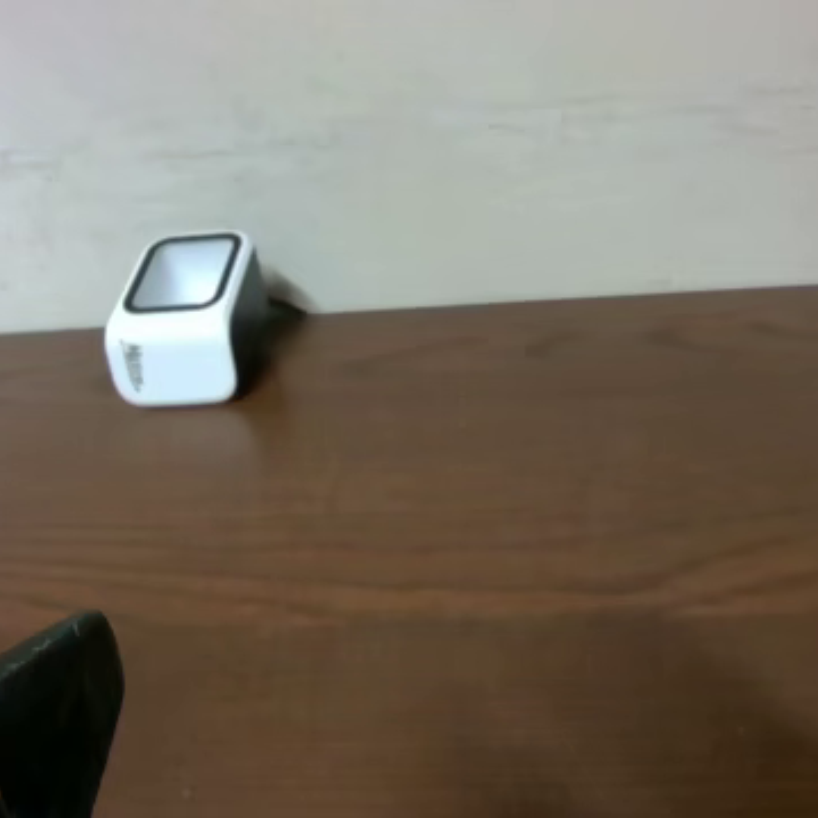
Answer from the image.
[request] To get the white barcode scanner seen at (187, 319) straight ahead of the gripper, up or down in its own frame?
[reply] Down
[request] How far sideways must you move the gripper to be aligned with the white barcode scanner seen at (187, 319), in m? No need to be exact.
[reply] Left by 0.20 m
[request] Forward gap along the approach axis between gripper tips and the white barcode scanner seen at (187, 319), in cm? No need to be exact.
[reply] About 39 cm
